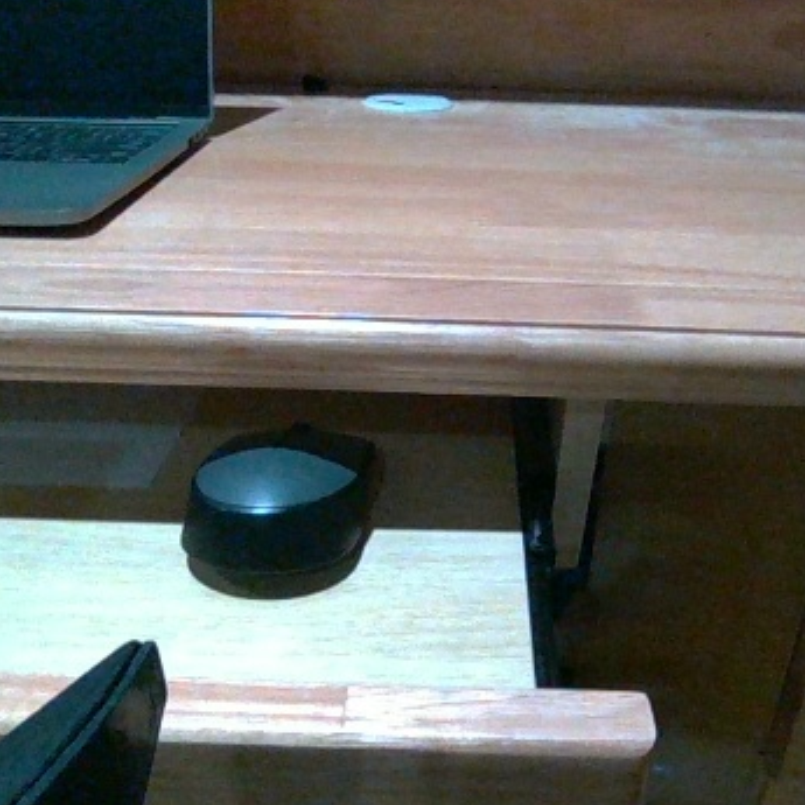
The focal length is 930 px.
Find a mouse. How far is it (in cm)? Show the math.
Position in the image: (278, 521)
Endpoints: (189, 492), (370, 528)
Size in pixels = sqrt((370 - 189)^2 + (528 - 492)^2) = 185 px
True size ≈ 6.2 cm
Depth = focal length * true size / size in pixels = 930 * 6.2 / 185 = 31.2 cm
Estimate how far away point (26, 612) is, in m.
0.293
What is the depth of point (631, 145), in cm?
56.6
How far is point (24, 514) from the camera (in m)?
0.340
